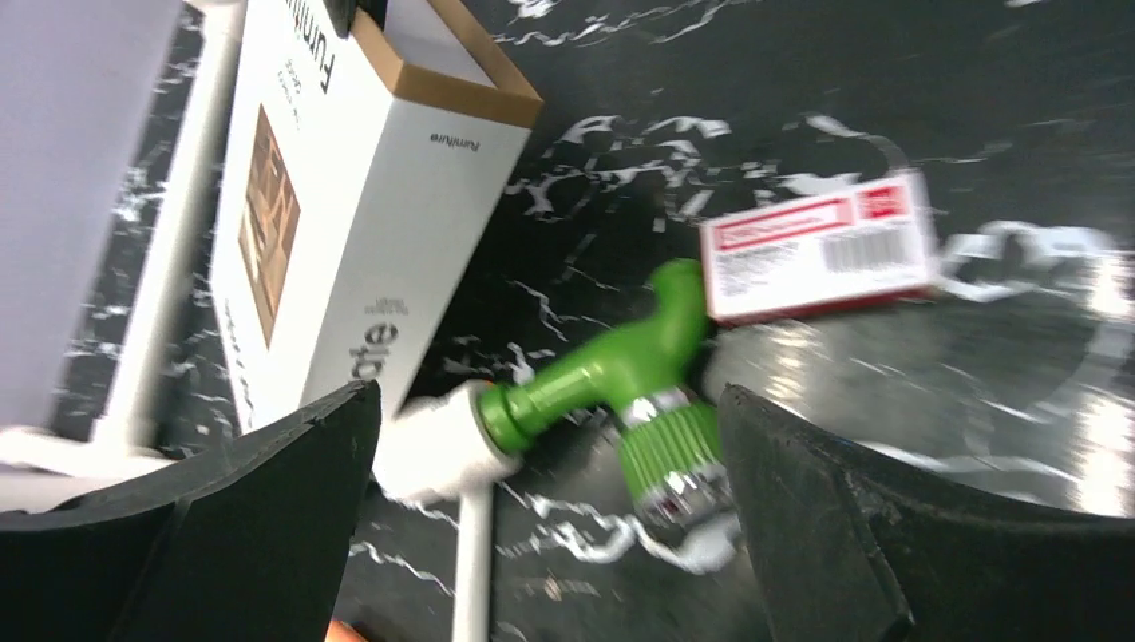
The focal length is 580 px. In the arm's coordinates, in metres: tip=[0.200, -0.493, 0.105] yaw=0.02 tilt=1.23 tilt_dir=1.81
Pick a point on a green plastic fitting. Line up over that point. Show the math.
Green plastic fitting: at (602, 375)
Spot straight below the gripper: (629, 418)
Error right in the picture ≈ -0.011 m
Error up in the picture ≈ 0.016 m
Picture right, in the arm's axes = (cos(yaw), sin(yaw)) = (cos(0.02), sin(0.02)) = (1.000, 0.020)
Picture up, in the arm's axes = (-sin(yaw), cos(yaw)) = (-0.020, 1.000)
Move = error right * picture right + error up * picture up = -0.011 * (1.000, 0.020) + 0.016 * (-0.020, 1.000) = (-0.011, 0.016) m
Target = tip + move = (0.200, -0.493) + (-0.011, 0.016) = (0.189, -0.477) m
Length of the move = sqrt((-0.011)^2 + 0.016^2) = 0.019 m
Lined up before the move (within 0.02 m)? 0.019 < 0.02, so yes
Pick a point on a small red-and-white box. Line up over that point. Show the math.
Small red-and-white box: at (819, 245)
Spot straight below the gripper: (629, 418)
Error right in the picture ≈ 0.063 m
Error up in the picture ≈ 0.053 m
Picture right, in the arm's axes = (cos(yaw), sin(yaw)) = (cos(0.02), sin(0.02)) = (1.000, 0.020)
Picture up, in the arm's axes = (-sin(yaw), cos(yaw)) = (-0.020, 1.000)
Move = error right * picture right + error up * picture up = 0.063 * (1.000, 0.020) + 0.053 * (-0.020, 1.000) = (0.062, 0.054) m
Target = tip + move = (0.200, -0.493) + (0.062, 0.054) = (0.262, -0.439) m
Length of the move = sqrt(0.062^2 + 0.054^2) = 0.082 m
Lined up before the move (within 0.02 m)? 0.082 >= 0.02, so no
